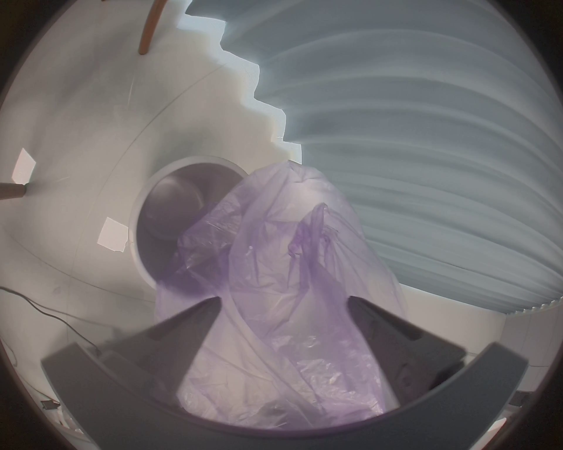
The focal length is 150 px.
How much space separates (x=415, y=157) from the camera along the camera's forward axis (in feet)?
1.277

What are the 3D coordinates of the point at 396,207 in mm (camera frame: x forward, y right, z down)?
(597, 526, -85)

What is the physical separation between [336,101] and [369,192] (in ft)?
1.410

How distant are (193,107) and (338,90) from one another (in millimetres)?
406

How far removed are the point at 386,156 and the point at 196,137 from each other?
0.624 metres

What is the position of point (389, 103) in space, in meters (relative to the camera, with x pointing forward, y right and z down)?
(0.293, 0.300, -0.341)

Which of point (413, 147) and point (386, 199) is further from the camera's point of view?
point (386, 199)

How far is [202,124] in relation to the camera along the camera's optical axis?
350 mm

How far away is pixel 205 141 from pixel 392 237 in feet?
3.457

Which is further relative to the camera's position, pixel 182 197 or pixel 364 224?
pixel 364 224

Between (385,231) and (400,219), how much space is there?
15.0 cm

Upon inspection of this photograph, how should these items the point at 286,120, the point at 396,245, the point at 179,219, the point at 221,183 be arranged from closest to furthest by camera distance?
1. the point at 221,183
2. the point at 179,219
3. the point at 286,120
4. the point at 396,245

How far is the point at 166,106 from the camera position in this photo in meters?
0.255

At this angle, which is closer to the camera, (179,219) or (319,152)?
(179,219)

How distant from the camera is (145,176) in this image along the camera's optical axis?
0.277 meters

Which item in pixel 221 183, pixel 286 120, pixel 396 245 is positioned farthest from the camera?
pixel 396 245

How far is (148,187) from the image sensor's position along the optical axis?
139mm

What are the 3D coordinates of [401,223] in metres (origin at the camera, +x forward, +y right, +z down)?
(0.687, 0.644, -0.013)

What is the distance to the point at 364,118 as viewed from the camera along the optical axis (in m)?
0.355

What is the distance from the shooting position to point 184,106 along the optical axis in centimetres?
29.0

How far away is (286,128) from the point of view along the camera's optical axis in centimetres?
51.5

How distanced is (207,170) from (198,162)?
5.0cm

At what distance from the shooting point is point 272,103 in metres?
0.467
